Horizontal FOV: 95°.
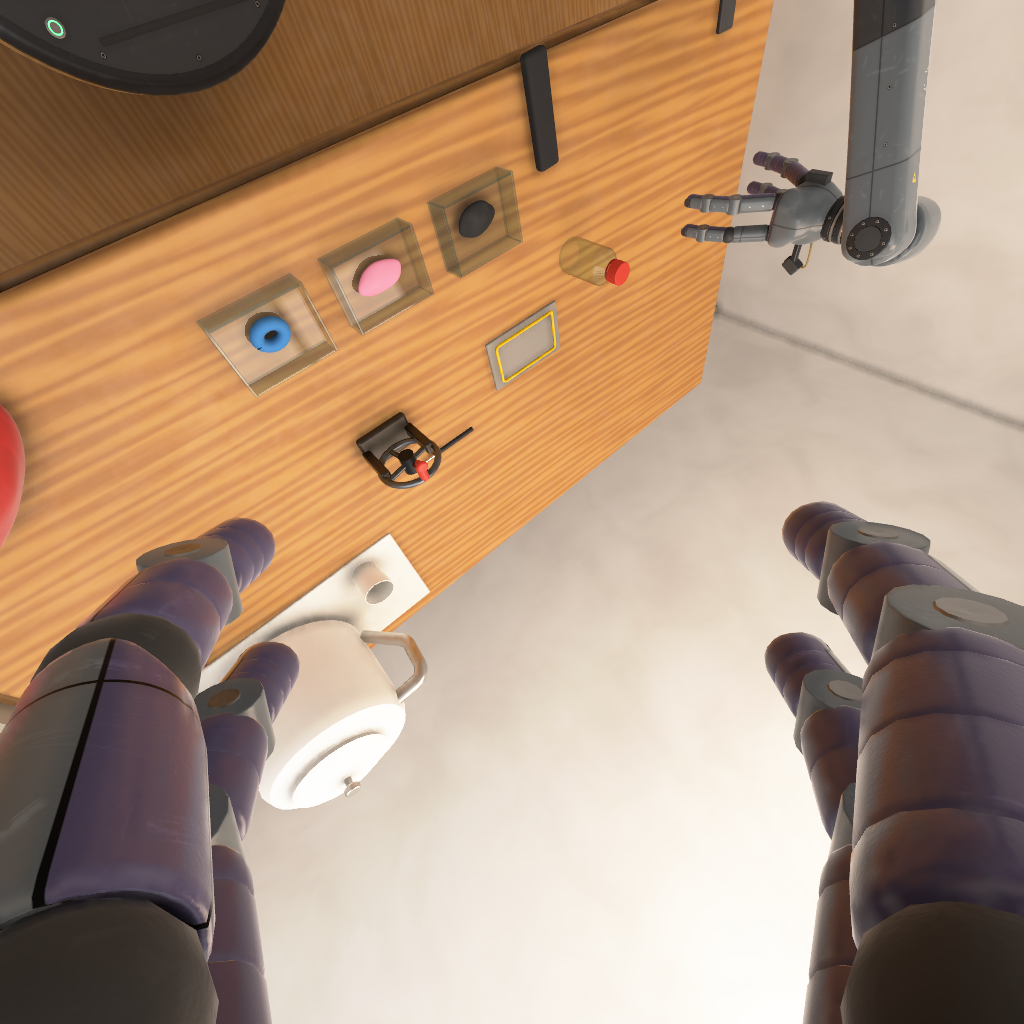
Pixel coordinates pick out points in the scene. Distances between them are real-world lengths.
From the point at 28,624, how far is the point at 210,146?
3.391 feet

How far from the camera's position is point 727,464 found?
2062 millimetres

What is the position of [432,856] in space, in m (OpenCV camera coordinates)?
(-0.240, 1.039, 1.409)

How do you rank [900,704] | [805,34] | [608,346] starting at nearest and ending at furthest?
[900,704], [608,346], [805,34]

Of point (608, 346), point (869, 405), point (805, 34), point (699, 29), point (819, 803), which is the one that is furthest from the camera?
point (869, 405)

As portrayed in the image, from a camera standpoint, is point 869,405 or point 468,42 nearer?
point 468,42

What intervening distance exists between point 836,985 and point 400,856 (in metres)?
1.72

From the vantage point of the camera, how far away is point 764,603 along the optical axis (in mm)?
1680

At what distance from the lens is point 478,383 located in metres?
0.92

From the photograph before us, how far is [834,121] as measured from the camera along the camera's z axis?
70.62 inches

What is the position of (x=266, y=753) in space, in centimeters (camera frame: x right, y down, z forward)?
(-6.6, 6.5, 12.6)

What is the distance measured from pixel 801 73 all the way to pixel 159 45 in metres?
2.17

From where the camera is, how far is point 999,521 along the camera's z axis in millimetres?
1707

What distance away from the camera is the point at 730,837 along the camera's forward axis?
1315 mm

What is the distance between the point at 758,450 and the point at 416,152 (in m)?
1.91

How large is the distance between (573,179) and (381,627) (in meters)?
1.03

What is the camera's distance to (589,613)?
1.77 m

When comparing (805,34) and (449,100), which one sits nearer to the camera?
(449,100)

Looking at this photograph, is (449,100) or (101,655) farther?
(449,100)

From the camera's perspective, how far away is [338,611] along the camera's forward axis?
40.42 inches

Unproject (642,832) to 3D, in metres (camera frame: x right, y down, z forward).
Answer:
(0.379, 0.930, 1.356)

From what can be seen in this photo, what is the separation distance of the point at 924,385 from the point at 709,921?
229.7 centimetres

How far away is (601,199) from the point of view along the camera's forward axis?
2.831 ft
